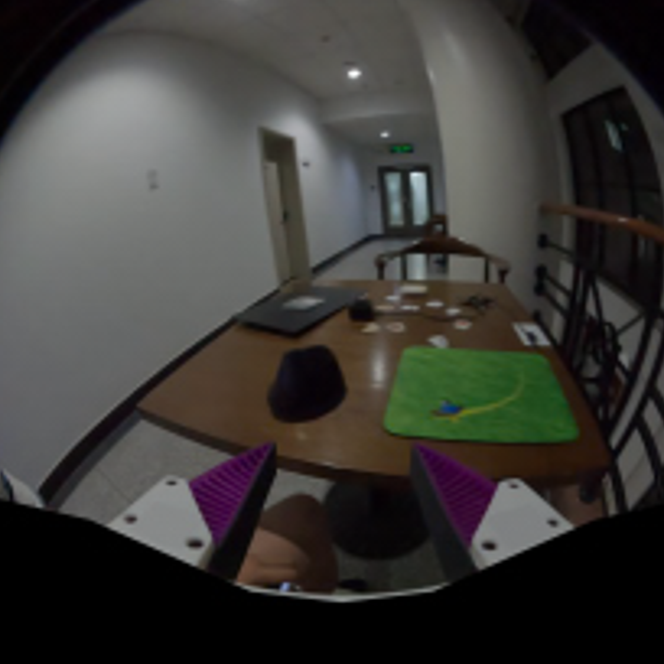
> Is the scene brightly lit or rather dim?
Rather dim.
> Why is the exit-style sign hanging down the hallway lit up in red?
It's lit green, not red.
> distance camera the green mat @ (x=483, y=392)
345 millimetres.
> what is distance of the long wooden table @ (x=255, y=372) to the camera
468 millimetres.
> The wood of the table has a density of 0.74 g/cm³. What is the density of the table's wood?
The table's wood has a density of 0.74 g/cm³.
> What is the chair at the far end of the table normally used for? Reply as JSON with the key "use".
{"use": "sitting on"}
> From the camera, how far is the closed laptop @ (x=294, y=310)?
686 millimetres.
